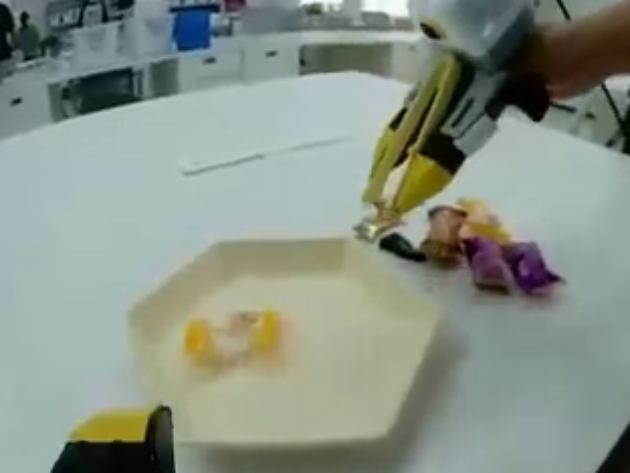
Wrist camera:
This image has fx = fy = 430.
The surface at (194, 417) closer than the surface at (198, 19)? yes
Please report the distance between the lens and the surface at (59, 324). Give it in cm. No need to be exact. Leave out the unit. 32
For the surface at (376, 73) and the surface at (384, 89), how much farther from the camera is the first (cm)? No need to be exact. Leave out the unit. 207
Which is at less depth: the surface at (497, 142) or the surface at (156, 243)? surface at (156, 243)
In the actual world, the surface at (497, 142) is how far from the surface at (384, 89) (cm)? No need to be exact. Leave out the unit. 49
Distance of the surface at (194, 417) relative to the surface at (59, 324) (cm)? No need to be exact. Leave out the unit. 17
